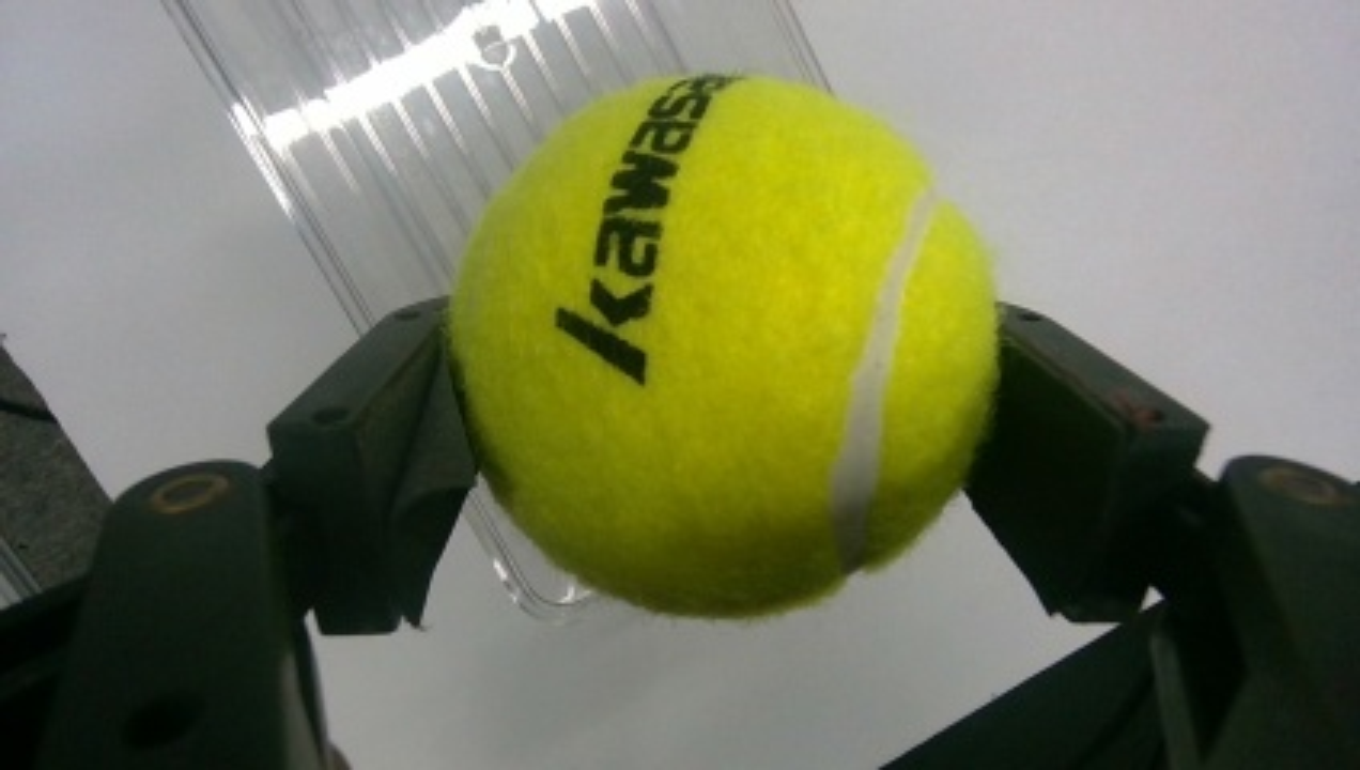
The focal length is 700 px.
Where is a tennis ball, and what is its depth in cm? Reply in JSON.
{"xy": [723, 303], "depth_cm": 7.1}
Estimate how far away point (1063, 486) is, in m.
0.085
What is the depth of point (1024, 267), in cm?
21.7
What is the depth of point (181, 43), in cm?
18.3
